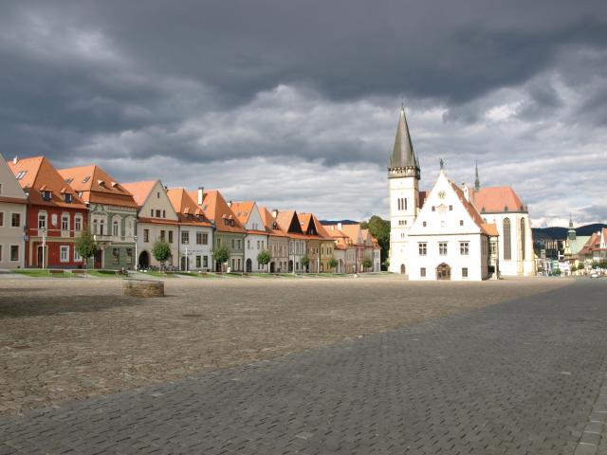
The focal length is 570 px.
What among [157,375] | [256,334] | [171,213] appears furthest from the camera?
[171,213]

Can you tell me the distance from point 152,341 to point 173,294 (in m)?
17.5

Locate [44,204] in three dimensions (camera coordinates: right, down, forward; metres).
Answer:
(-27.17, -2.43, 59.31)

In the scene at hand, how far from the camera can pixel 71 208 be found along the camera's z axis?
61719 millimetres

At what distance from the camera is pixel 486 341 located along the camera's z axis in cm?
1328

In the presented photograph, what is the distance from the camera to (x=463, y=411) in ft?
23.1

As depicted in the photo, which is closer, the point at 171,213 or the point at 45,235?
the point at 45,235

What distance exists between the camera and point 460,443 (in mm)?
5891

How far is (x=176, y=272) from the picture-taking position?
62.7 meters

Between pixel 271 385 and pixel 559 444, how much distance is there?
4.00 metres

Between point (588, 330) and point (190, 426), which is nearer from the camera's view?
point (190, 426)

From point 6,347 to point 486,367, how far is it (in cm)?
930

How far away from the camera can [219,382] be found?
853cm

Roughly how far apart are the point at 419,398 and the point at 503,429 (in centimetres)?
151

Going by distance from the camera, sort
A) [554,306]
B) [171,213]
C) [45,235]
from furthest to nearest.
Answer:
1. [171,213]
2. [45,235]
3. [554,306]

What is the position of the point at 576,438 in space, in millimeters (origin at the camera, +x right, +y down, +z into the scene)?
(2940, 2275, 6105)

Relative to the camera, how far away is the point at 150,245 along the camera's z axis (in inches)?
2805

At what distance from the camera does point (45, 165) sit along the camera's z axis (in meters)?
63.2

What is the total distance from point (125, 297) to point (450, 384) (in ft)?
68.7

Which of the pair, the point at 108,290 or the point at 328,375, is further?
the point at 108,290

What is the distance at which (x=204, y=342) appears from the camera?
12.5 meters

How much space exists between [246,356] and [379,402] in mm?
3918

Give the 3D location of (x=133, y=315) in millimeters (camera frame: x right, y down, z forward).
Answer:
(-5454, 2811, 18141)
